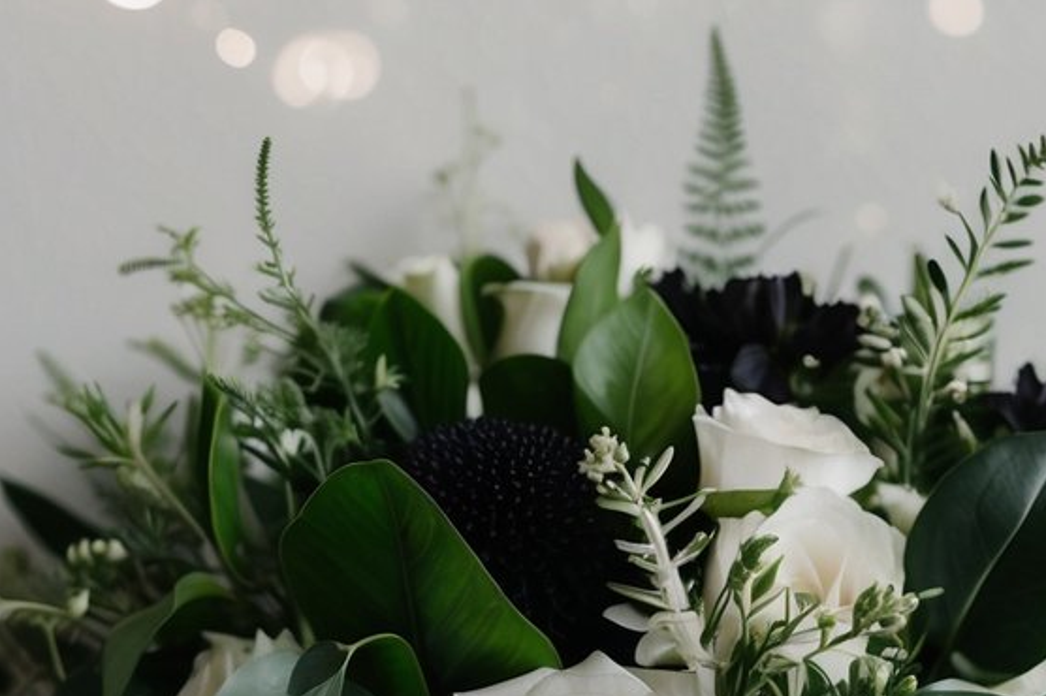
[INFO] viewer distance to the large dark green leaf at x=405, y=582: 62.6 cm.
[INFO] the sprig of greenery at x=958, y=309 depth value: 70.8 cm.
[INFO] est. length of the black scabiosa flower at x=527, y=522: 7.9 cm.
[INFO] measured depth of the black scabiosa flower at x=527, y=522: 64.9 cm.
